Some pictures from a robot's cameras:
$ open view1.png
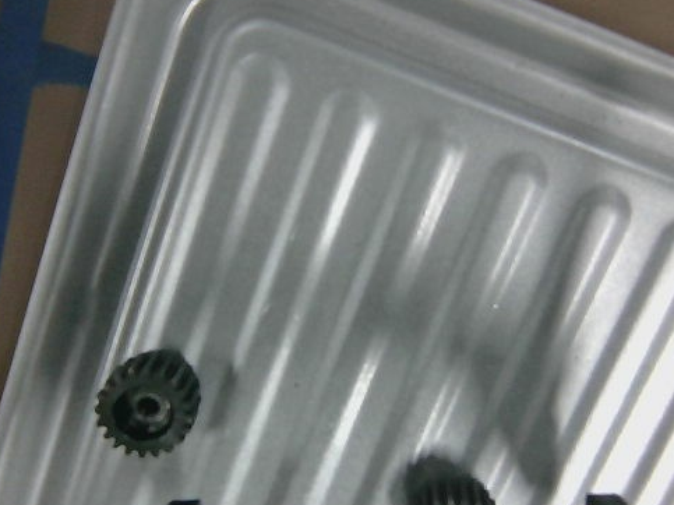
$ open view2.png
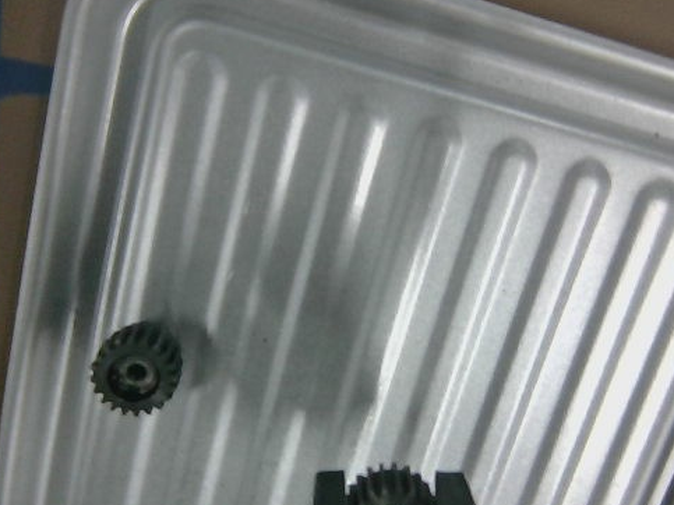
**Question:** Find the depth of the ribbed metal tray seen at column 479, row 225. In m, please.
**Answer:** It's 0.170 m away.

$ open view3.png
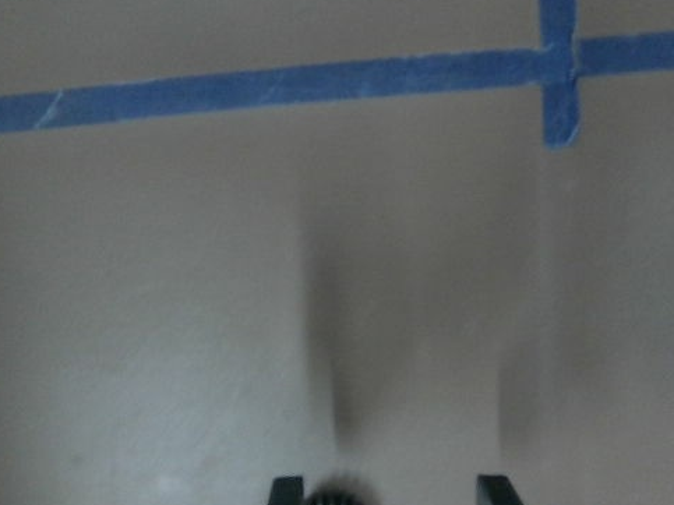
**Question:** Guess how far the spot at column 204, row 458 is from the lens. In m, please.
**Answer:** About 0.185 m from the camera.

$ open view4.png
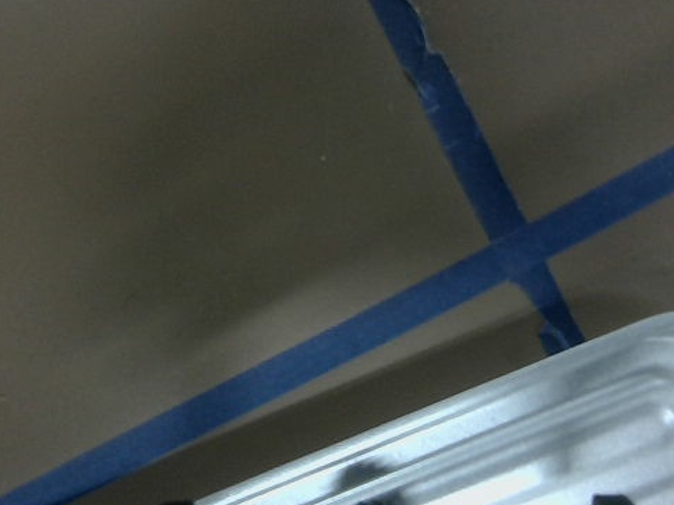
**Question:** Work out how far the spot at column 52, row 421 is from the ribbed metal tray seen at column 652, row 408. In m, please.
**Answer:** The distance is about 0.155 m.

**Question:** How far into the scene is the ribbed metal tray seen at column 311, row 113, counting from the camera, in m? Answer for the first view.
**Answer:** That's 0.143 m.

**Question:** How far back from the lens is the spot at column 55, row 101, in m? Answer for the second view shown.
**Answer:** Somewhere near 0.153 m.

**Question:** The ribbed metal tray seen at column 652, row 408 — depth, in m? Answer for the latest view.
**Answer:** Its depth is about 0.159 m.

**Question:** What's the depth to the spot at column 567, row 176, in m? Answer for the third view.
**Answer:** Approximately 0.175 m.

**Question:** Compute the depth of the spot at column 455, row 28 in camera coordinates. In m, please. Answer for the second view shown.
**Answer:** Depth: 0.159 m.

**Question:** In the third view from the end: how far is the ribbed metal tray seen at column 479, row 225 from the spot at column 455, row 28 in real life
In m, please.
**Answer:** About 0.049 m, straight-line.

